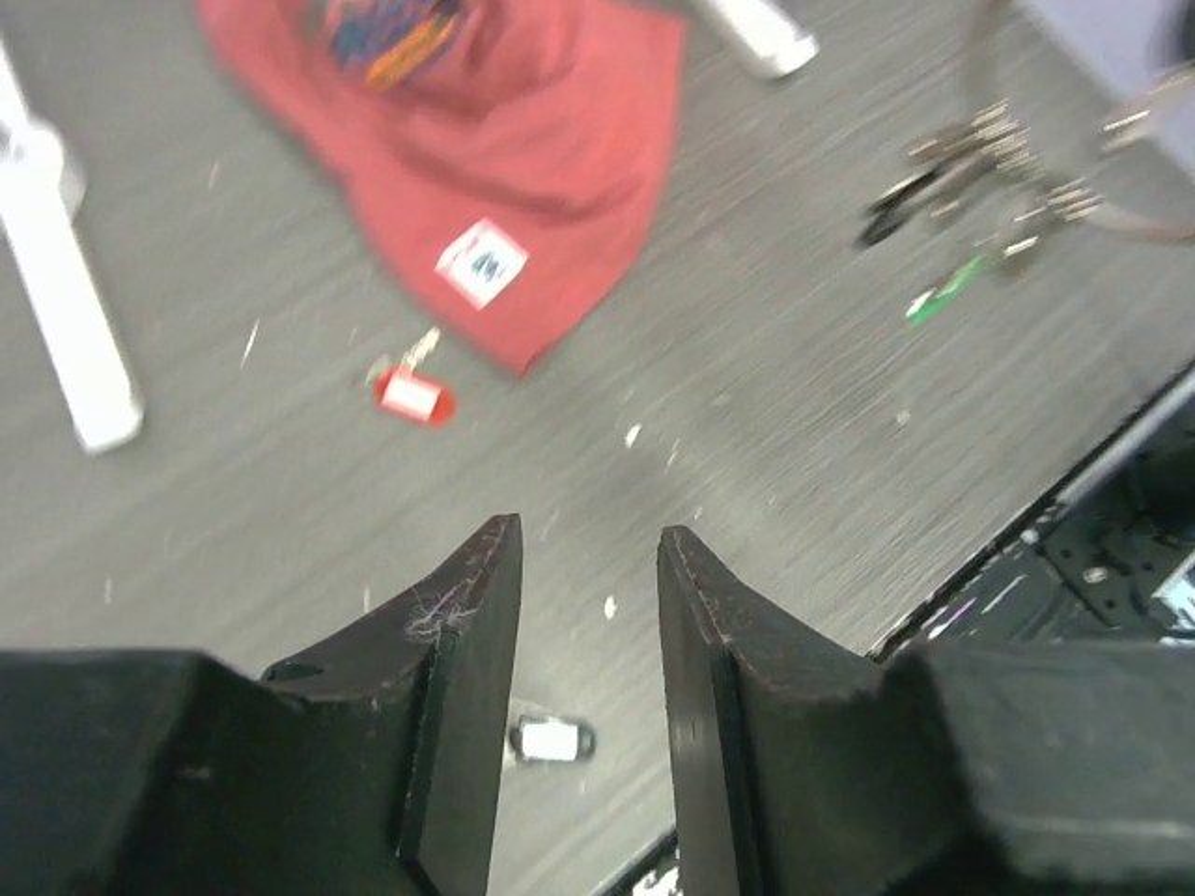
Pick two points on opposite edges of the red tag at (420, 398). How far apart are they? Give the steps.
Physical size ≈ 5.0 cm
Opposite edges: (376, 382), (453, 410)
Size in pixels = √((453 − 376)² + (410 − 382)²) = 82 px
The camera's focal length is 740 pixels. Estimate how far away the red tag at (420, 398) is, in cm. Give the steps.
Distance = focal length × physical size / size in pixels = 740 × 5.0 / 82 = 45.1 cm
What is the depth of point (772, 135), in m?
0.536
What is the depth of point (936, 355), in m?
0.502
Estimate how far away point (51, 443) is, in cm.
41.2
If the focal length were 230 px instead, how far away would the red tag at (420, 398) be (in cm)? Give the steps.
Distance = focal length × physical size / size in pixels = 230 × 5.0 / 82 = 14.0 cm
